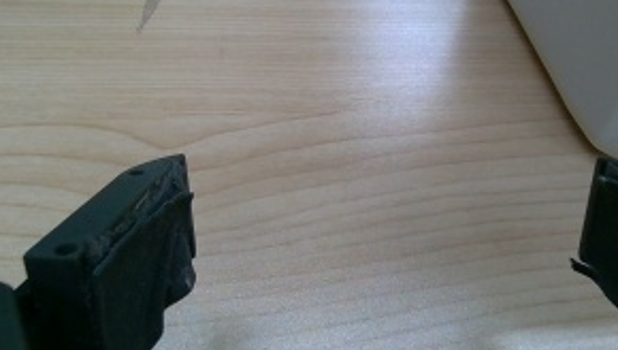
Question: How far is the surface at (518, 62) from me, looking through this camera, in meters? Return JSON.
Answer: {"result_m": 0.186}

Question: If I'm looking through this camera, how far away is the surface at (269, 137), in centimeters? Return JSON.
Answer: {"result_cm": 15.7}

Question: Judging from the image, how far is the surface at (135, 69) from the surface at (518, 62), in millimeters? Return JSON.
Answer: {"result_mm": 153}

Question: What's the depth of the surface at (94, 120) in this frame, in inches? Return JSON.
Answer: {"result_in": 6.4}

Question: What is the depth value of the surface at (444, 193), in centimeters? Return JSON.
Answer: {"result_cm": 14.2}

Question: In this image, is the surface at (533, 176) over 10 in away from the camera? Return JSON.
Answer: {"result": false}

